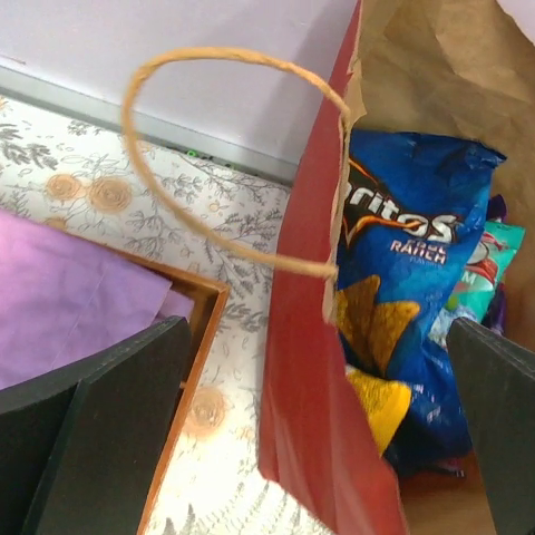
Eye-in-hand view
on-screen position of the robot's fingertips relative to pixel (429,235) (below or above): Below.
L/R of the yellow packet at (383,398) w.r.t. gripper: Right.
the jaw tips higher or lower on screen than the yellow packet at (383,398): Higher.
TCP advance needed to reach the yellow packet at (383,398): 27 mm.
